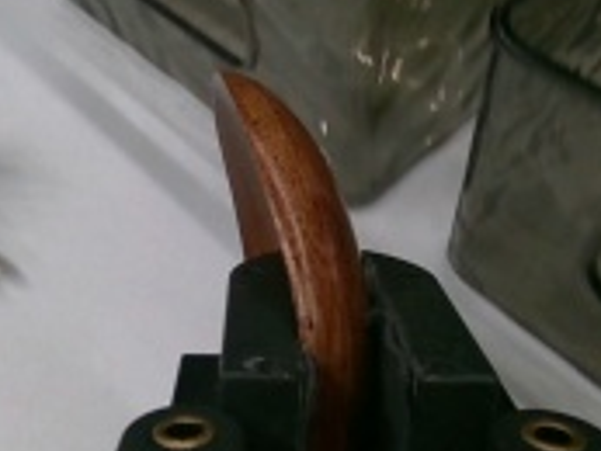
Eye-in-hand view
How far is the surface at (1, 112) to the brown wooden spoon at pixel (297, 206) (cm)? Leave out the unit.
18.5

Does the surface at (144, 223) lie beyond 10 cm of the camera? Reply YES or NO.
YES

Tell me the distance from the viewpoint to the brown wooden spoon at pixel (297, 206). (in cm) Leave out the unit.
8.8

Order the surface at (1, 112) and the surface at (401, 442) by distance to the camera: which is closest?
surface at (401, 442)

